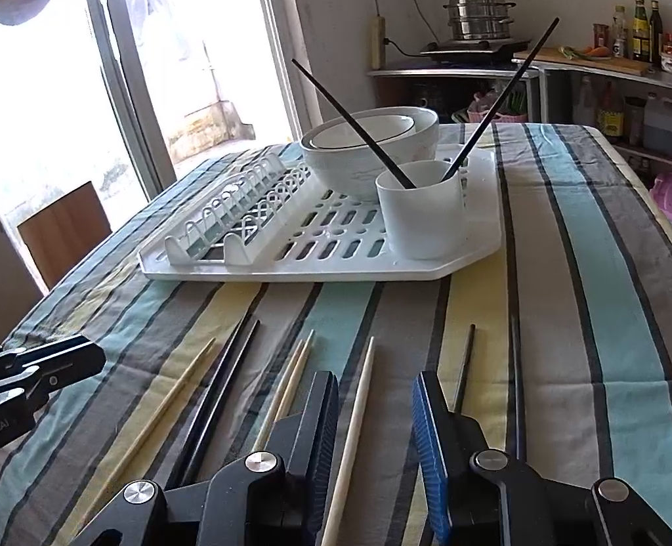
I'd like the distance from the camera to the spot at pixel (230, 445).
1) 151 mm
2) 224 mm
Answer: 2) 224 mm
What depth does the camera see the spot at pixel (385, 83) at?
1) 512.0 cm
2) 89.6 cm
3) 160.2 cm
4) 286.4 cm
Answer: 3) 160.2 cm
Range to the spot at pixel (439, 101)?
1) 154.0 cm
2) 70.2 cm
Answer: 1) 154.0 cm
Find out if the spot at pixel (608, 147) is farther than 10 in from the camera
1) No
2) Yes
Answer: 2) Yes
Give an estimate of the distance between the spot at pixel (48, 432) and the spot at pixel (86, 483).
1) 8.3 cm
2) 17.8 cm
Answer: 1) 8.3 cm
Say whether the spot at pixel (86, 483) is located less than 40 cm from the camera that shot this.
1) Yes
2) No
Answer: 1) Yes
